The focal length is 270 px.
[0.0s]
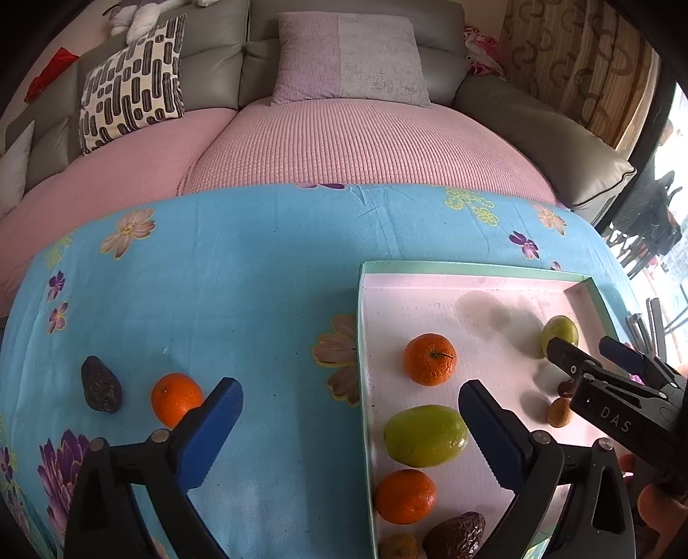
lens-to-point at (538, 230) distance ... 0.301 meters
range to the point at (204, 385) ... 0.164 meters
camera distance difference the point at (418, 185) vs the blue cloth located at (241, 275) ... 0.098 meters
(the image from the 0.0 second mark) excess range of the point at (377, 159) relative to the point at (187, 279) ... 0.144 meters
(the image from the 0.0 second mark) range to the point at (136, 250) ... 0.219 meters
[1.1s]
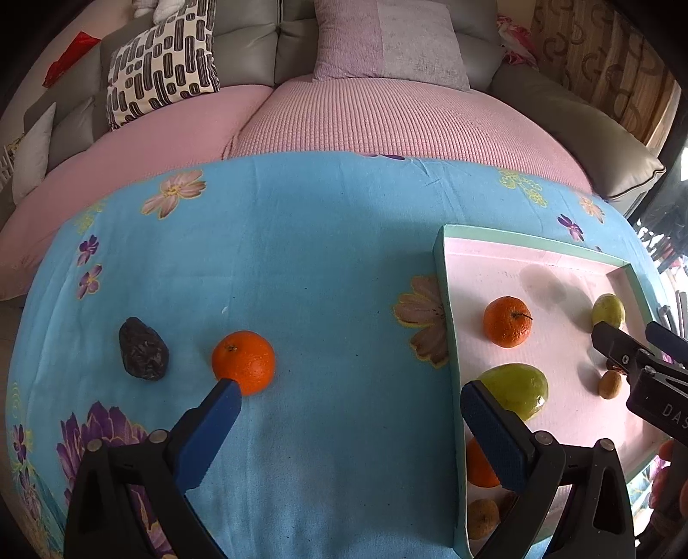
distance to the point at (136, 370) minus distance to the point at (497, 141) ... -0.207 meters
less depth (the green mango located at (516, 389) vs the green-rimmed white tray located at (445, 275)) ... the green mango
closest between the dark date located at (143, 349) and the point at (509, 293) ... the dark date located at (143, 349)
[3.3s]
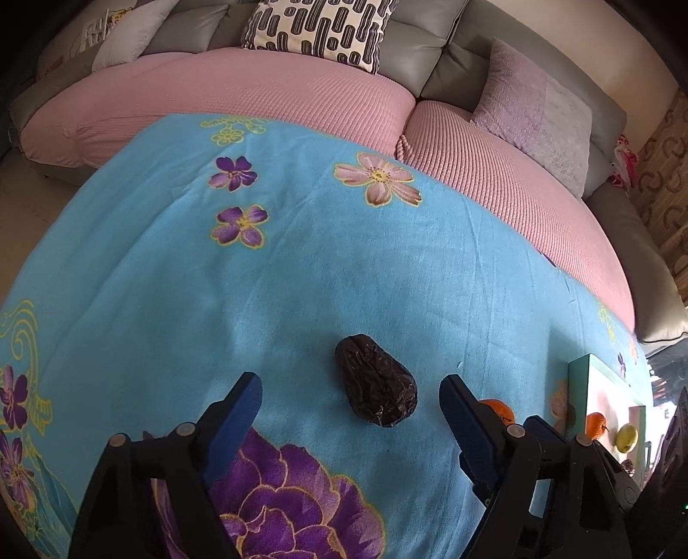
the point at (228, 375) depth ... 0.130 meters
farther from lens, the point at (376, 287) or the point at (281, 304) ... the point at (376, 287)
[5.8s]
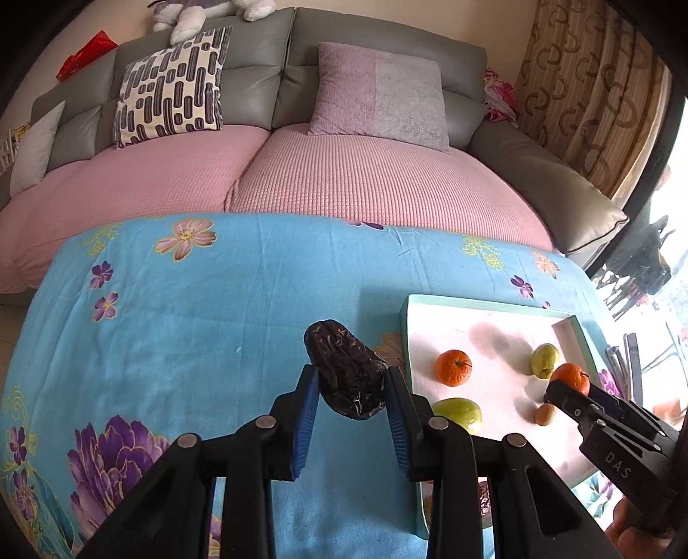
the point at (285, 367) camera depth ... 0.228 meters
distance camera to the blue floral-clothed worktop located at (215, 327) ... 0.236 meters
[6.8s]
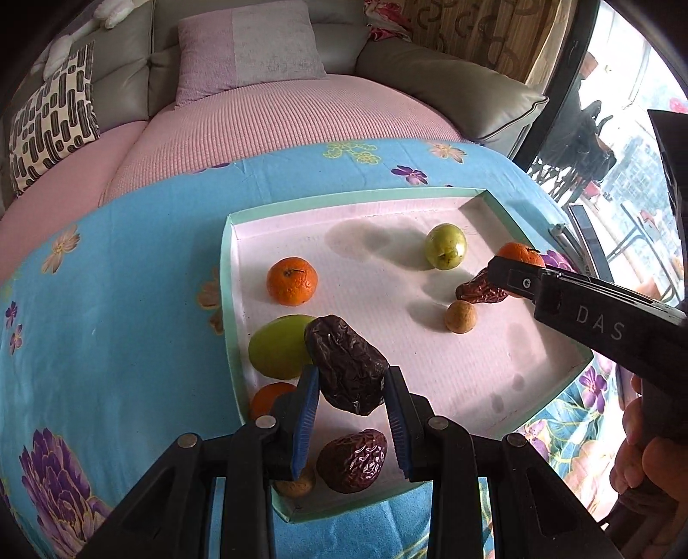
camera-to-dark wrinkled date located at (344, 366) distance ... 0.118 meters
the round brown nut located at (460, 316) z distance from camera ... 0.186 meters
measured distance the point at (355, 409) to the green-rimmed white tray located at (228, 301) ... 0.113 meters
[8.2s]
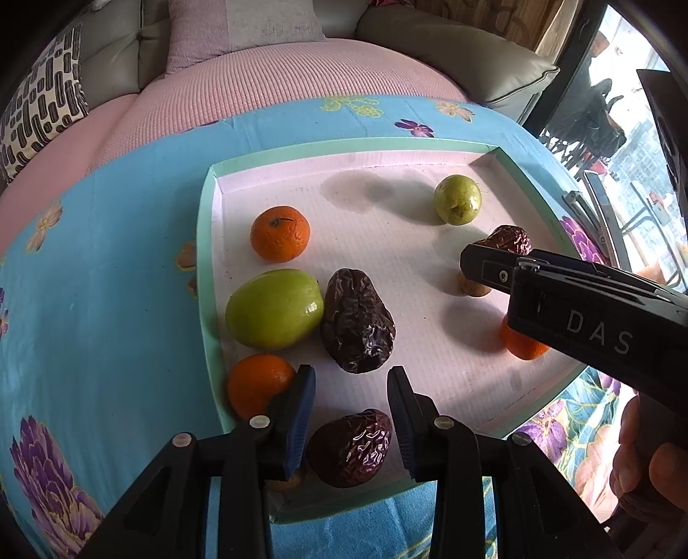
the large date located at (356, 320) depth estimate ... 0.123 meters
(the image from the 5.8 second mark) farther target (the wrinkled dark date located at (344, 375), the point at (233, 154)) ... the point at (233, 154)
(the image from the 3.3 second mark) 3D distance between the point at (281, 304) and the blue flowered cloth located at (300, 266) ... 0.031 meters
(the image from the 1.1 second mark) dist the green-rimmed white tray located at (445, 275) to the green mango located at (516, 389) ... 0.086 meters
